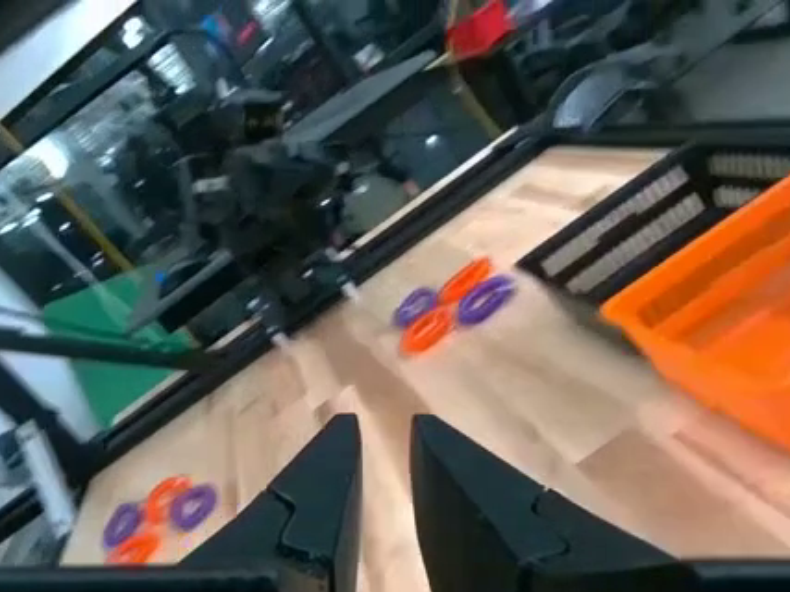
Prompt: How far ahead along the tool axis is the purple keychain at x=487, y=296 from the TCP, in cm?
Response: about 41.1 cm

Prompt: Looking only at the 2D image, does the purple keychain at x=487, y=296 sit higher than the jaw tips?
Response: yes

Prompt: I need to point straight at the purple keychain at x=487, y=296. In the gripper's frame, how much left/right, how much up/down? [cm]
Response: 12.1 cm right, 9.8 cm down

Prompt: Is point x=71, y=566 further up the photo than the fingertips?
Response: no

